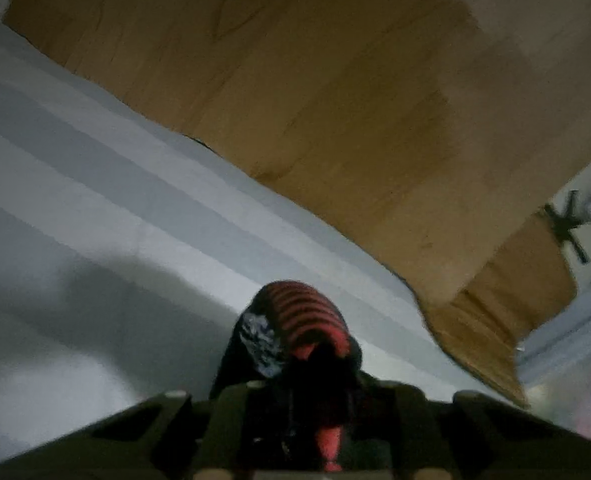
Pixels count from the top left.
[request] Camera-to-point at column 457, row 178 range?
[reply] 44.6 cm
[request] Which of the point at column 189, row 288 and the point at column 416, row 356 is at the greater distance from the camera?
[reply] the point at column 416, row 356
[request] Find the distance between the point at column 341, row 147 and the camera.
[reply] 41.6 cm
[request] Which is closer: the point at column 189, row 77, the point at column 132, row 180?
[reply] the point at column 132, row 180
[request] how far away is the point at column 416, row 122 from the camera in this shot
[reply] 39.7 cm
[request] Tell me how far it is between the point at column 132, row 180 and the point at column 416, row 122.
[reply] 30.8 cm
